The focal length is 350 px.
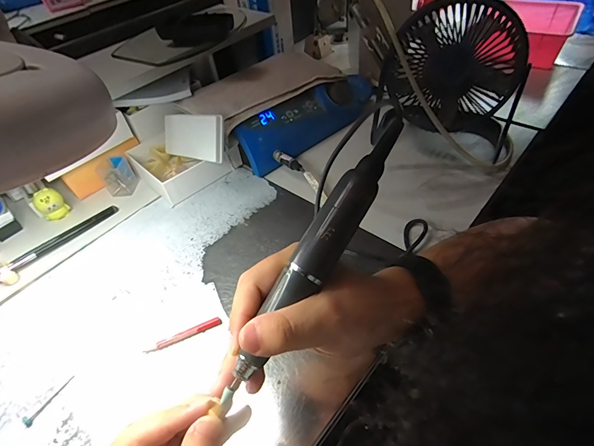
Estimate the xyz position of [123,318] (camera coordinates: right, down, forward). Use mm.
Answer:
(-185, 102, 374)

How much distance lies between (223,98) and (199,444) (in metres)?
0.46

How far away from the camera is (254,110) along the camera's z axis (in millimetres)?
498

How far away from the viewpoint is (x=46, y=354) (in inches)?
14.03

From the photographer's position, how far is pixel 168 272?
1.354 ft

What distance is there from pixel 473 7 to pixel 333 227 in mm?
431

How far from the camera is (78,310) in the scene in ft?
1.28

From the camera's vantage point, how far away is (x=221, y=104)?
0.51 meters

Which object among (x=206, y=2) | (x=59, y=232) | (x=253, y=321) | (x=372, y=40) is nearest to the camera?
(x=253, y=321)

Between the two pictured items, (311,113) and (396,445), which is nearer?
(396,445)

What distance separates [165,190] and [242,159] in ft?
0.41

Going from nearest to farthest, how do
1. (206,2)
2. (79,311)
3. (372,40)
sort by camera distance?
(79,311), (372,40), (206,2)

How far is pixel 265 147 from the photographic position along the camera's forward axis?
50.5 centimetres

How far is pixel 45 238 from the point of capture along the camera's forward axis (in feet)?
1.59

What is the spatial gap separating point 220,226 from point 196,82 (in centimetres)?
27.2

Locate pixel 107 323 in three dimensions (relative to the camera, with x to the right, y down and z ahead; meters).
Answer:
(-0.203, 0.106, 0.373)

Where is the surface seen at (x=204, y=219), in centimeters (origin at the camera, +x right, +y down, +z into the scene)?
(-12.4, -0.5, 46.8)

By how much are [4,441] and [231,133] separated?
39.9cm

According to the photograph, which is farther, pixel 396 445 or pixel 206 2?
pixel 206 2

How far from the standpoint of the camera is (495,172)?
0.49m

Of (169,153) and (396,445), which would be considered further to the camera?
(169,153)

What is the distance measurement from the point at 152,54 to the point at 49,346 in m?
0.42

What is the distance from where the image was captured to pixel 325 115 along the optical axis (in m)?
0.56
